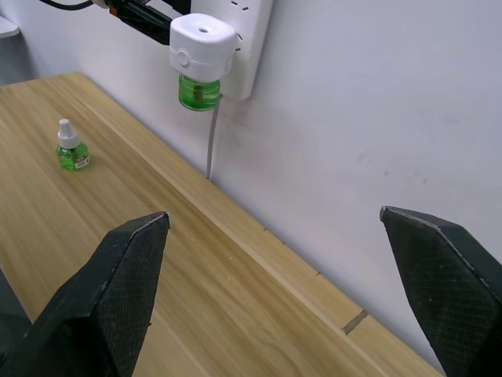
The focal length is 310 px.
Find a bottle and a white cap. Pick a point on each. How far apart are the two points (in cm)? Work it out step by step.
Bottle: at (72, 152), depth ≈ 46.3 cm
White cap: at (202, 39), depth ≈ 25.5 cm
Gap in the image plane ≈ 24.2 cm
Depth gap = 46.3 − 25.5 = 20.8 cm
Straight-line distance = √(gap in the image plane² + depth gap²) = √(24.2² + 20.8²) = 31.9 cm
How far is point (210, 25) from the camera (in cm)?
27.3
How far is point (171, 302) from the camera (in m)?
0.35
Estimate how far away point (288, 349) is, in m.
0.32
